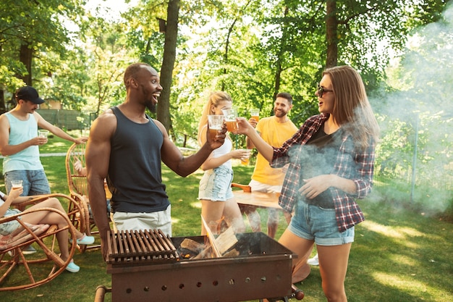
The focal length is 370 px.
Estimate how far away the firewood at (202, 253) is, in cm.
238.9
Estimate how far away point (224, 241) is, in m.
2.33
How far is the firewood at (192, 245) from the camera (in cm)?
245.3
